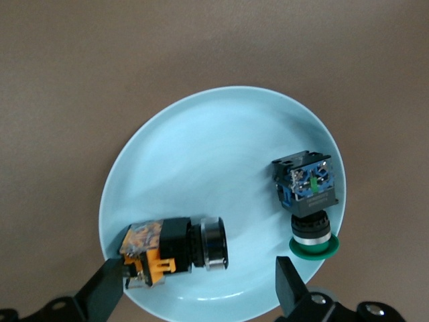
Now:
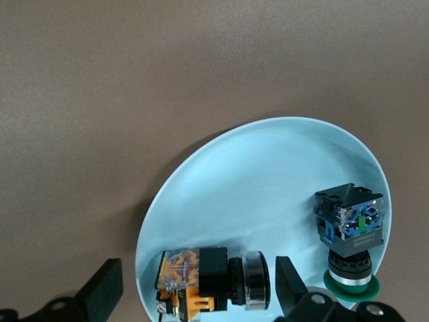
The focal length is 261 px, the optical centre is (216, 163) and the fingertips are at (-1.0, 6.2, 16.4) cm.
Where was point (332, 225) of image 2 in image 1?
[287, 188]
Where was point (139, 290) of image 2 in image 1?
[106, 258]
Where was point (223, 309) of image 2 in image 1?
[185, 270]
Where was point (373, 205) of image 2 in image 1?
[323, 166]
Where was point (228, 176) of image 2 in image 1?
[184, 149]
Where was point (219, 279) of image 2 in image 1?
[179, 242]
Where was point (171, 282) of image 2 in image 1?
[133, 247]
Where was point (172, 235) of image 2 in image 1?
[137, 209]
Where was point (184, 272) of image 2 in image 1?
[147, 239]
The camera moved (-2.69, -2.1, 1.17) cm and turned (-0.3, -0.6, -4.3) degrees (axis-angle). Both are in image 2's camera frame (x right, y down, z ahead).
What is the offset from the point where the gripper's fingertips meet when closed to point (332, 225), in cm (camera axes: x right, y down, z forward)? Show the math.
In image 1: (287, 188)
Lens distortion: small
Without the rotation = (287, 188) rotated by (0.3, 0.6, 4.3) degrees = (288, 192)
Disparity in x = 288 - 332 = -44 px
Pixels from centre = 288 - 216 = 72 px
Depth = (focal length × move right - pixels from centre × move ahead) / disparity = (261 × (-2.69) - 72 × 1.17) / (-44) = (-702.09 - 84.24) / (-44) = -786.33 / (-44) = 17.9 cm
Right of the camera = (x - centre x) × depth / focal length = (332 - 216) × 17.9 / 261 = 8.0 cm
Down from the camera = (y - centre y) × depth / focal length = (225 - 163) × 17.9 / 261 = 4.3 cm
From the fingertips = (right, down, depth) - fingertips = (8.0, 4.3, 17.9) - (-1.0, 6.2, 16.4) = (9.0, -1.9, 1.5) cm
Between the fingers? no
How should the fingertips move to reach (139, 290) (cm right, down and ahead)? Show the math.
In image 1: (106, 258)
Lens distortion: small
Without the rotation = (106, 258) rotated by (0.3, 0.6, 4.3) degrees = (103, 248)
Disparity in y = 248 - 290 = -42 px
Pixels from centre = 248 - 163 = 85 px
Depth = (focal length × move down - pixels from centre × move ahead) / disparity = (261 × (-2.1) - 85 × 1.17) / (-42) = (-548.1 - 99.45) / (-42) = -647.55 / (-42) = 15.4 cm
Right of the camera = (x - centre x) × depth / focal length = (139 - 216) × 15.4 / 261 = -4.5 cm
Down from the camera = (y - centre y) × depth / focal length = (290 - 163) × 15.4 / 261 = 7.5 cm
From the fingertips = (right, down, depth) - fingertips = (-4.5, 7.5, 15.4) - (-1.0, 6.2, 16.4) = (-3.5, 1.3, -1.0) cm
Between the fingers? maybe
